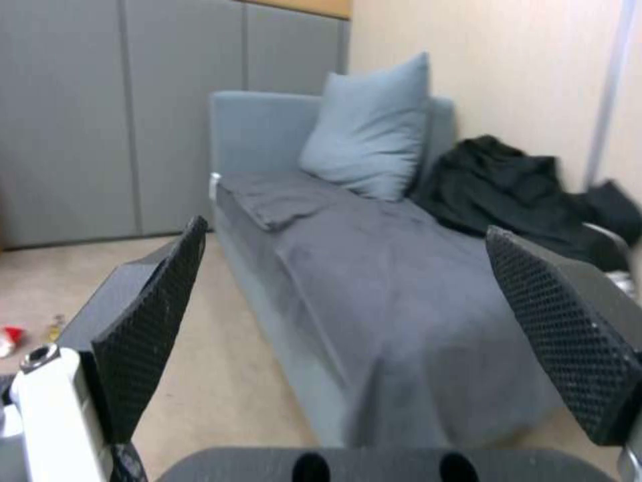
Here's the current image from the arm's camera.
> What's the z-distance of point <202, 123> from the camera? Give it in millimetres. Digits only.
1587
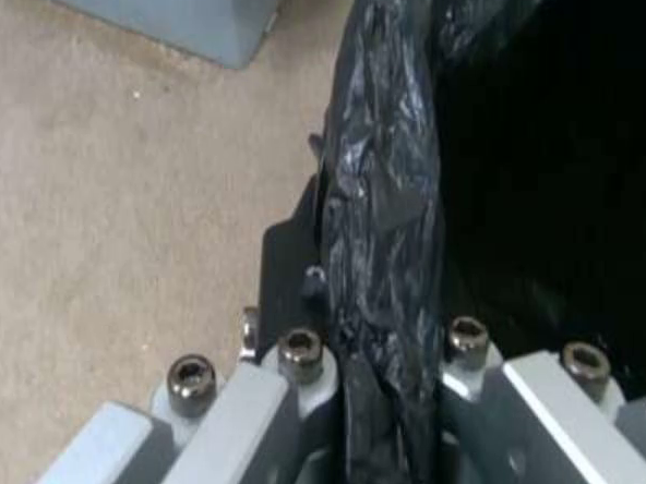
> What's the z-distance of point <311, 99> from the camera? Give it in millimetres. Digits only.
534
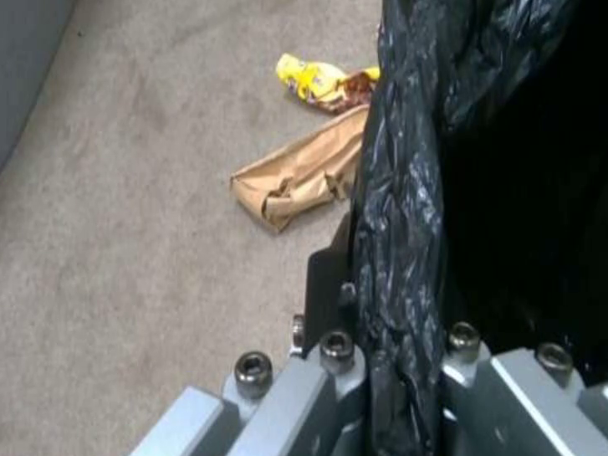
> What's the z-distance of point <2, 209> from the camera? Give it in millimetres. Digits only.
605
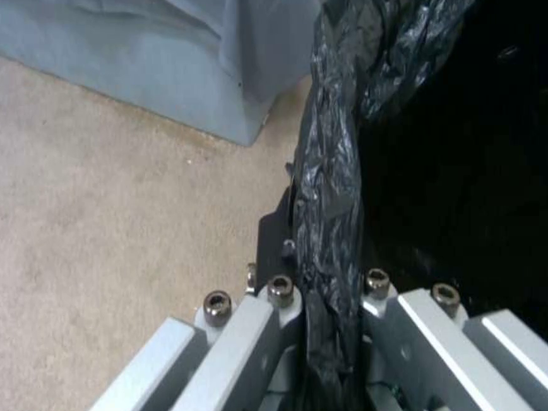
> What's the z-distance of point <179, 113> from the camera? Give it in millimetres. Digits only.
588
